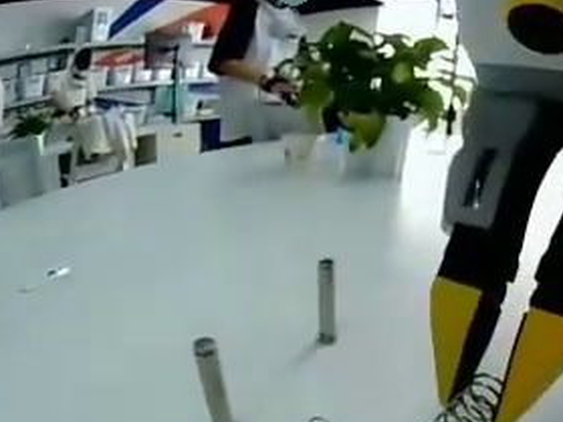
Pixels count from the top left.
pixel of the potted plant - column 372, row 85
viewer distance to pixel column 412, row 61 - 72.5 cm
